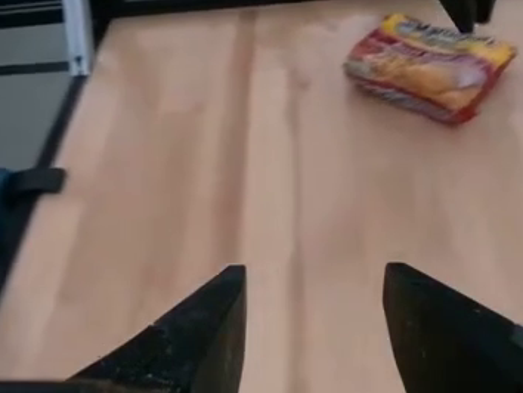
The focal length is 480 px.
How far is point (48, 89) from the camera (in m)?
1.895
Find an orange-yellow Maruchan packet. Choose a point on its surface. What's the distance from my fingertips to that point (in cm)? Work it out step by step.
Where the fingertips would meet: pixel (314, 282), depth ≈ 10.9 cm
Orange-yellow Maruchan packet: pixel (432, 67), depth ≈ 41.1 cm
Forward = object depth − fingertip depth = 41.1 − 10.9 = 30.2 cm
Right of the fingertips ≈ 13.0 cm
Down from the fingertips ≈ -13.3 cm
Straight-line distance = √(forward² + right² + down²) = √(30.2² + 13.0² + (-13.3)²) = 35.5 cm
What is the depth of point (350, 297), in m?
0.332
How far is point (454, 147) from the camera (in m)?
0.403
